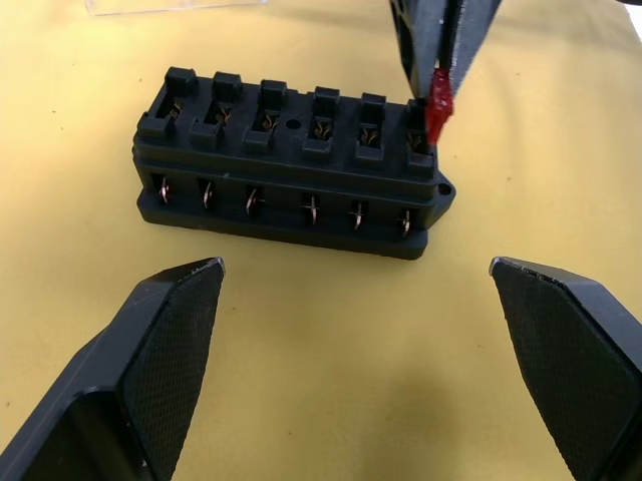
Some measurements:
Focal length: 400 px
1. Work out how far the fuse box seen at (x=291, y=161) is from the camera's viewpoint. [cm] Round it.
12 cm.
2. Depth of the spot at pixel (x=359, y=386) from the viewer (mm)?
109 mm.
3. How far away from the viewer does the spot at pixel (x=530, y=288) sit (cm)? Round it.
8 cm.
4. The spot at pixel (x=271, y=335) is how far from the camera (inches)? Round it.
5 in.
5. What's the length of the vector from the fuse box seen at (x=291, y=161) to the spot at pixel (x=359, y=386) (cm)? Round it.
7 cm.
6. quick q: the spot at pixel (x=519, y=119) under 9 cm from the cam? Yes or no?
No.
